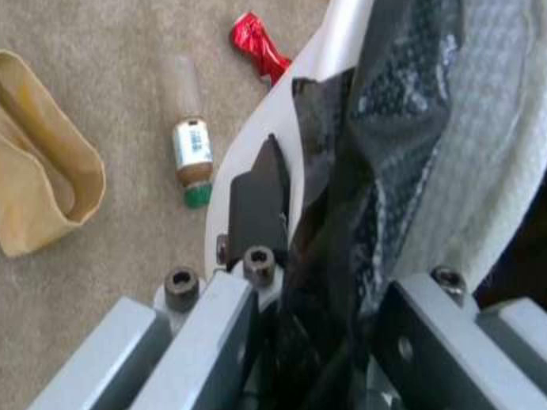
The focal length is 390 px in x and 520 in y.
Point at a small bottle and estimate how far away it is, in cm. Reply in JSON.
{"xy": [186, 123], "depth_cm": 55.2}
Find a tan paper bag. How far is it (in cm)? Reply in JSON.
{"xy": [4, 146], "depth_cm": 39.7}
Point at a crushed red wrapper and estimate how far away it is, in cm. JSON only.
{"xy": [249, 36], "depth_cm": 67.8}
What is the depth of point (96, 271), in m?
0.475
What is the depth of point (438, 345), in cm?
7.6
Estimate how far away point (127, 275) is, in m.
0.497
